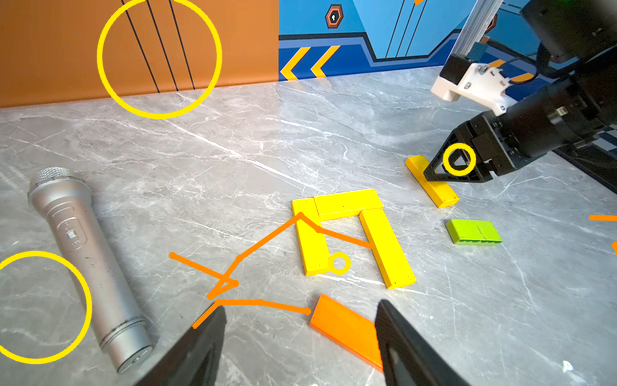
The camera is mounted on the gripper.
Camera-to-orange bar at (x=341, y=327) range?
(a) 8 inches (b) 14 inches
(a) 8 inches
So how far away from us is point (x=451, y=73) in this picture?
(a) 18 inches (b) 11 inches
(b) 11 inches
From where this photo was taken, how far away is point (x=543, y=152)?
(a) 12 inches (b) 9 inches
(b) 9 inches
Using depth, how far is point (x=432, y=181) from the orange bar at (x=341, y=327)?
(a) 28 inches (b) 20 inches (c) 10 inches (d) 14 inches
(c) 10 inches
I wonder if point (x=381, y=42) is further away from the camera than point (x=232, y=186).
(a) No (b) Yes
(b) Yes
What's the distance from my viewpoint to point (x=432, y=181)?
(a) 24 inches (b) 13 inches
(b) 13 inches
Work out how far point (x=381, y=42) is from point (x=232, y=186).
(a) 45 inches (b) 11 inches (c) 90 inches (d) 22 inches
(d) 22 inches
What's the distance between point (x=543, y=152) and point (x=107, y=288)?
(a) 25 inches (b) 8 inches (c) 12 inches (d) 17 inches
(d) 17 inches
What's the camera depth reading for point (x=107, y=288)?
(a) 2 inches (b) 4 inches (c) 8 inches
(c) 8 inches
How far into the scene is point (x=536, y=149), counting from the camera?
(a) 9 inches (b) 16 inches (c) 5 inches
(a) 9 inches
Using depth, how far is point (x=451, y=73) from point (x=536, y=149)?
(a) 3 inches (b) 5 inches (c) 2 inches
(b) 5 inches
